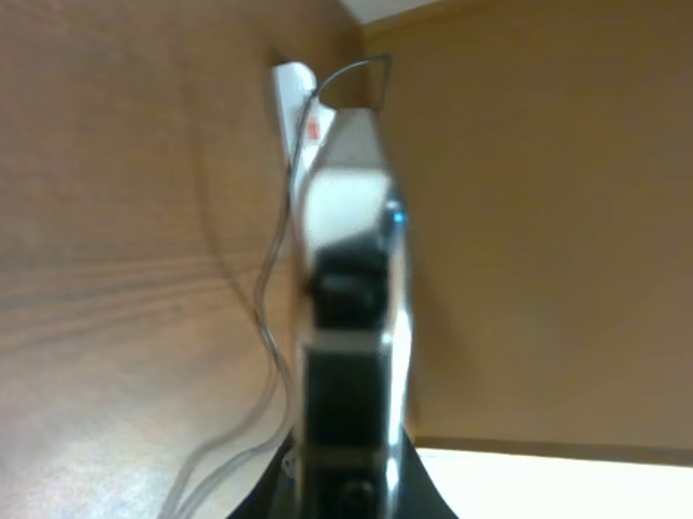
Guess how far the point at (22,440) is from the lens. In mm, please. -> 234 mm.
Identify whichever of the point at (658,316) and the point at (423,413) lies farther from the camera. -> The point at (423,413).
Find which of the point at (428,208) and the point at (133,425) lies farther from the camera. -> The point at (428,208).
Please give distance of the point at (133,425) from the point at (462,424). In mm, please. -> 722 mm.
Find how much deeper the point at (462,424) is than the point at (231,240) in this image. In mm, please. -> 473 mm.
